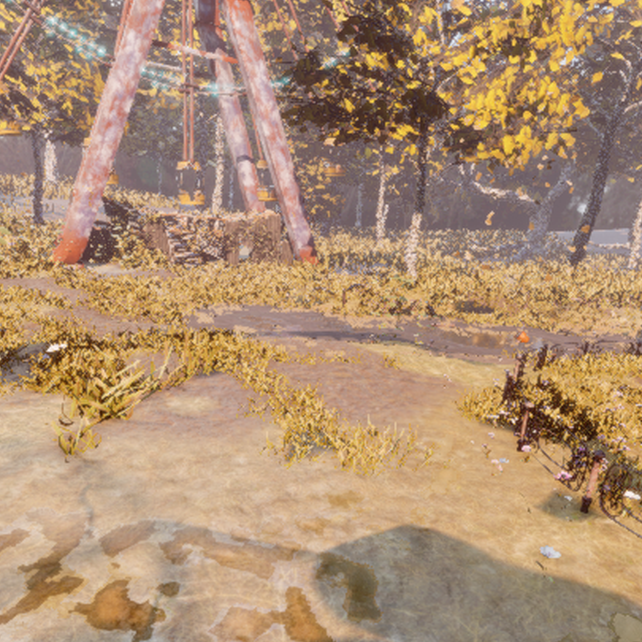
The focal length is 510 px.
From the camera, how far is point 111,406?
9.19 meters

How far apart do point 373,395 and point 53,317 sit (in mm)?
10687

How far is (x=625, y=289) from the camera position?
93.8ft

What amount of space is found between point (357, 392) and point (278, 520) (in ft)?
18.0

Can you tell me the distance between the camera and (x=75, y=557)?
18.2 ft

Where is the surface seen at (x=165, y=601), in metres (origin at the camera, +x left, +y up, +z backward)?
(1.59, -2.88, -4.90)

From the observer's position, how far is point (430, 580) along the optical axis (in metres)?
5.40

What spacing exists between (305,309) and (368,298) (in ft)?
10.8

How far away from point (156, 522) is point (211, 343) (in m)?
7.72

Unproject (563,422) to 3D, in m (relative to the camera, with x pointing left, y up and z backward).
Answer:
(-4.95, -2.10, -9.97)

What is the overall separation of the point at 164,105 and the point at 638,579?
7990 cm

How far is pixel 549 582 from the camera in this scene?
18.0ft

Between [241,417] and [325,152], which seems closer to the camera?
[241,417]

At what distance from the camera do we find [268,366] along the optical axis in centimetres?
1303

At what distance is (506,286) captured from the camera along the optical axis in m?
31.7

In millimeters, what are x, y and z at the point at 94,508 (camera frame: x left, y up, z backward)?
(2973, -2483, -6504)

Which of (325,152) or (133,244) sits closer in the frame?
(133,244)

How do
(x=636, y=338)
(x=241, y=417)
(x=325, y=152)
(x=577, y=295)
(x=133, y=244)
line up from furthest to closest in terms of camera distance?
(x=325, y=152) > (x=133, y=244) > (x=577, y=295) > (x=636, y=338) > (x=241, y=417)

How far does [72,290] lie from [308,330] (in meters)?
9.95

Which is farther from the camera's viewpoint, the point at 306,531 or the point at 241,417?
the point at 241,417

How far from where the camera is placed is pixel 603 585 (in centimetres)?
546

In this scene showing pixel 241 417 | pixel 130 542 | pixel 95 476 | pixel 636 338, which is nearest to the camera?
pixel 130 542

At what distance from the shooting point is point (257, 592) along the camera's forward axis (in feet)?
16.7
